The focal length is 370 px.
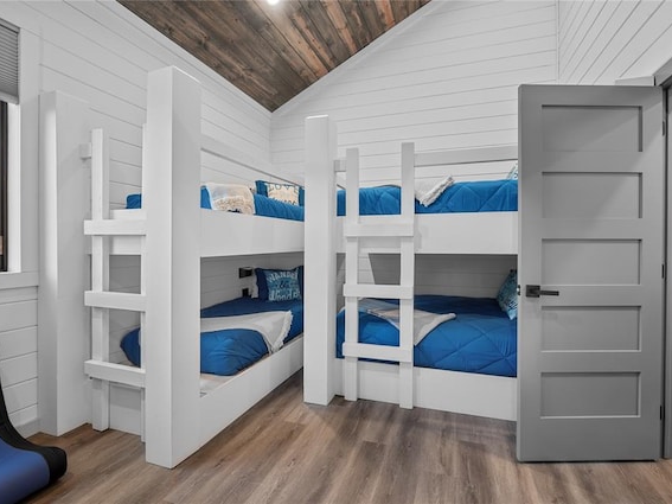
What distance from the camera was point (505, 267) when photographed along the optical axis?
11.2ft

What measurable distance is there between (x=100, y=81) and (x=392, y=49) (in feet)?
8.73

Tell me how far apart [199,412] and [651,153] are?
248cm

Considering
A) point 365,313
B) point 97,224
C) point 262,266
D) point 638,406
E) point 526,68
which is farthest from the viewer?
point 262,266

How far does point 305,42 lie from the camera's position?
3.42 m

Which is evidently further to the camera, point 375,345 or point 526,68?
point 526,68

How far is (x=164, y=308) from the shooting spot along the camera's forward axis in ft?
5.56

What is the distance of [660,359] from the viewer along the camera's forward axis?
1717 mm

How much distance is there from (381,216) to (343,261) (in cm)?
166

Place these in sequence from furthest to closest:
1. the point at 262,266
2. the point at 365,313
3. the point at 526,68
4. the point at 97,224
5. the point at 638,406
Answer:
the point at 262,266 → the point at 526,68 → the point at 365,313 → the point at 97,224 → the point at 638,406

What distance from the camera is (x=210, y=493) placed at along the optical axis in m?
1.51

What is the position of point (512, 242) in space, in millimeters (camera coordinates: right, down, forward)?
(1000, -54, 2073)

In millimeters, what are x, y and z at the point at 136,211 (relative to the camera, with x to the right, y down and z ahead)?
(-1059, -215, 2017)

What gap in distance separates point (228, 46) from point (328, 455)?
10.3ft

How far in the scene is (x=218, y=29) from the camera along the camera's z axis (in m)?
2.94

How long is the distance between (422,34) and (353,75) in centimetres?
77

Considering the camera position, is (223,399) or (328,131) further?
(328,131)

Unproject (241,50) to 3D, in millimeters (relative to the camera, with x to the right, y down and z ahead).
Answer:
(-812, -1732, 3224)

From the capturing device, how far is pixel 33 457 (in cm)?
153

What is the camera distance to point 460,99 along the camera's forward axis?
3.49m

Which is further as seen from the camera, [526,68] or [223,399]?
[526,68]

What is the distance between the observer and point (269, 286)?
3478 mm

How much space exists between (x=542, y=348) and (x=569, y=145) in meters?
0.98
